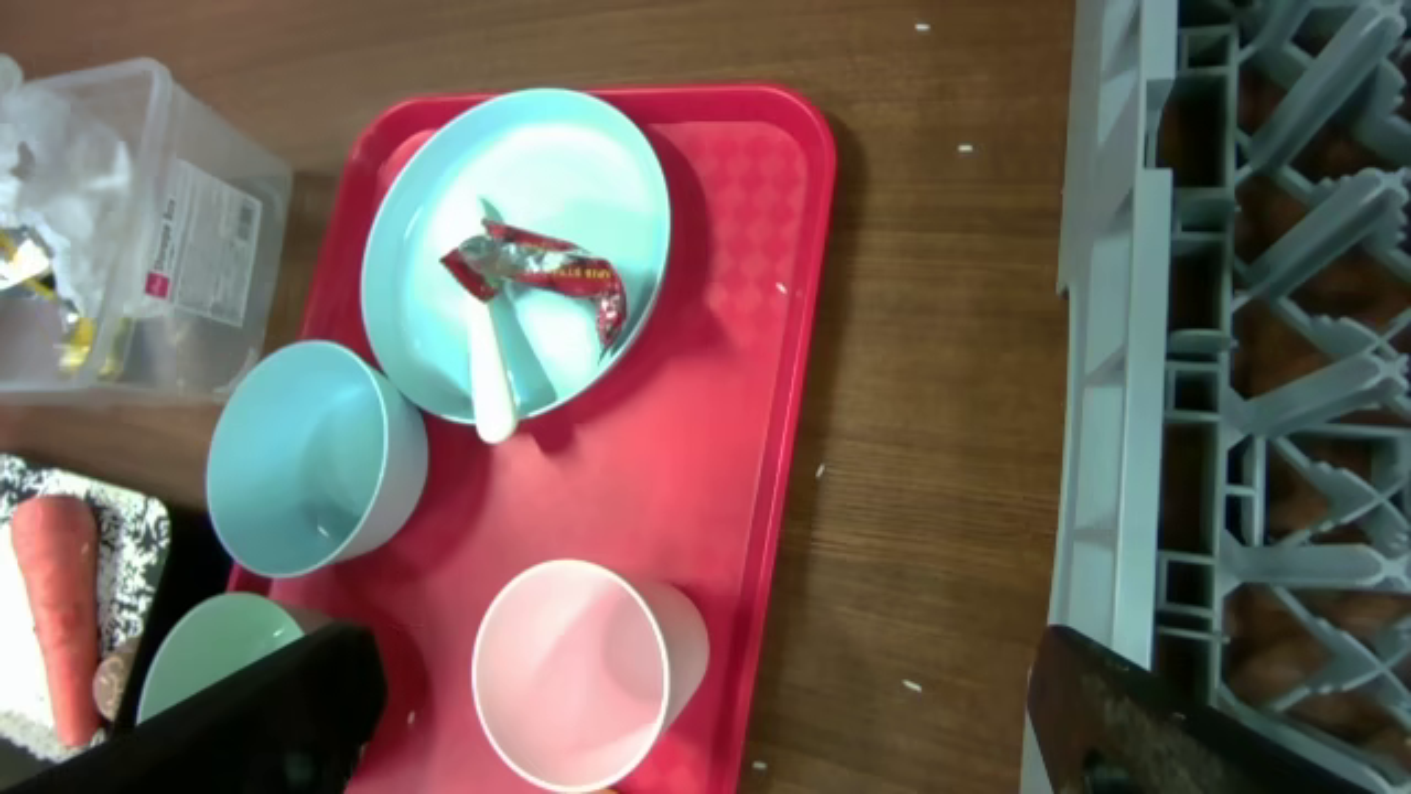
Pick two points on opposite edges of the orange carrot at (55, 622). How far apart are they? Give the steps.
True span: about 13.8 cm
Opposite edges: (53, 497), (57, 735)
Span in pixels = sqrt((57 - 53)^2 + (735 - 497)^2) = 238 px
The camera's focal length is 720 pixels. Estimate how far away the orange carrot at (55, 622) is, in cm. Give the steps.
Depth = focal length * true span / span in pixels = 720 * 13.8 / 238 = 41.7 cm
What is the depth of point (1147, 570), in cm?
18.5
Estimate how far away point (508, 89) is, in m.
0.426
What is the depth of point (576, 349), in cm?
36.5
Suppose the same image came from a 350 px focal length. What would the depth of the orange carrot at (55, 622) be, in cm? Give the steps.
Depth = focal length * true span / span in pixels = 350 * 13.8 / 238 = 20.3 cm
